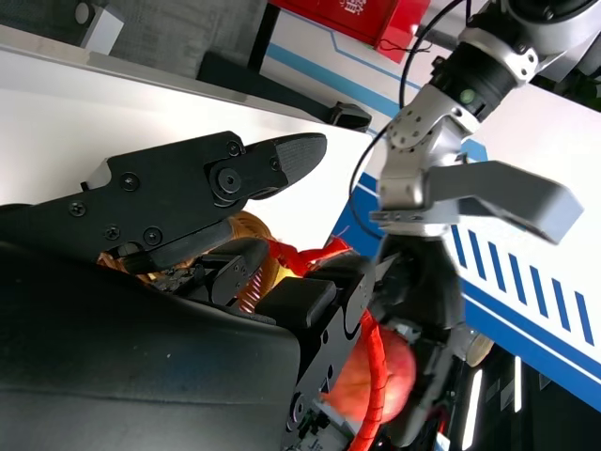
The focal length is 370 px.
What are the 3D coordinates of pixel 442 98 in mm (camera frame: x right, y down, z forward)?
(120, -112, 316)

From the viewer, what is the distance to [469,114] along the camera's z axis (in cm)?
31.4

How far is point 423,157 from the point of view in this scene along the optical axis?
31.1cm

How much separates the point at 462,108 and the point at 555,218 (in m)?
0.126

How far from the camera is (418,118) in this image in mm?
327

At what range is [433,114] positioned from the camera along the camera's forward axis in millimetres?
317

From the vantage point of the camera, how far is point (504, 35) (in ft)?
0.973

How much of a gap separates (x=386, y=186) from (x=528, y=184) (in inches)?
4.73

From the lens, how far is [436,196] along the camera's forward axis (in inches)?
11.61

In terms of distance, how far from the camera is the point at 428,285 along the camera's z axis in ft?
1.060

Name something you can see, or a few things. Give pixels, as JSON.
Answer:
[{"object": "apple", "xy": [391, 375]}]

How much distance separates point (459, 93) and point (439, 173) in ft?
0.252

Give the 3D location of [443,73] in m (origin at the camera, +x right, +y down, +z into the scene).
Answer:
(0.122, -0.134, 0.320)

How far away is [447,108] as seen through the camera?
1.028 feet

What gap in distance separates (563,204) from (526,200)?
0.070ft
